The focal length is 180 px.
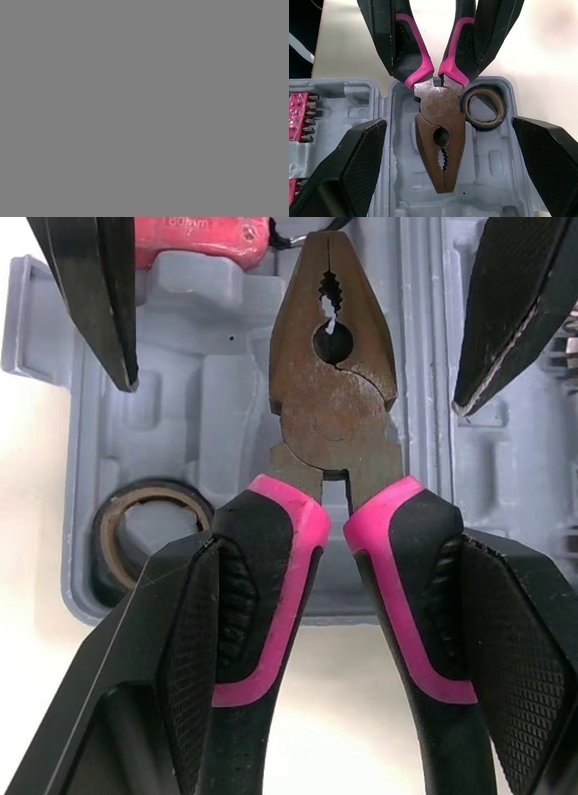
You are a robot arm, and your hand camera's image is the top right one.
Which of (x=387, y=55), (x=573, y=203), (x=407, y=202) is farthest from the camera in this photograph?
(x=407, y=202)

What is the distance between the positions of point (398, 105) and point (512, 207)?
0.445 feet

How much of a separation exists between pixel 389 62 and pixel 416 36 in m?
0.02

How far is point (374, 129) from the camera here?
0.271ft

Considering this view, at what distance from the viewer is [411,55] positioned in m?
0.10

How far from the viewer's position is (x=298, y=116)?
16.7cm

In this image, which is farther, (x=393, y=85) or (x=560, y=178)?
(x=393, y=85)

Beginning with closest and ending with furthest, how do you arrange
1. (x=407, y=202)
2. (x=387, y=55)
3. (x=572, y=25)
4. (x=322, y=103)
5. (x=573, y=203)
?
(x=573, y=203)
(x=387, y=55)
(x=407, y=202)
(x=322, y=103)
(x=572, y=25)

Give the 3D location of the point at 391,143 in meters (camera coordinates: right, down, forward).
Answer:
(-0.038, 0.032, 0.167)

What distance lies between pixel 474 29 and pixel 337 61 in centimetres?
16.0

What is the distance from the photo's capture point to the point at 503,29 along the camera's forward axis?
0.09 m

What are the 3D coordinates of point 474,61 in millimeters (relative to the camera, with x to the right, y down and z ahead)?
(23, -26, 102)

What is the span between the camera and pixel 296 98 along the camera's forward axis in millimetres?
172

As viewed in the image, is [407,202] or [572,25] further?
[572,25]

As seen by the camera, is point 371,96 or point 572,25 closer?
point 371,96

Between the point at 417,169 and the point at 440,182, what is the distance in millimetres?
80

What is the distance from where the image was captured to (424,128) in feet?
0.31

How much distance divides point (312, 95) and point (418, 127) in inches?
5.57

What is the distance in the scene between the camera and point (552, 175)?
67 mm

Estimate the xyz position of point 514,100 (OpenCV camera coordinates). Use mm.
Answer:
(77, -8, 174)

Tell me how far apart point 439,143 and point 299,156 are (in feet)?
0.45

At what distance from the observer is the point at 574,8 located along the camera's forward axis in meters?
0.23

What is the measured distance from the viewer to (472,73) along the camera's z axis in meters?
0.10
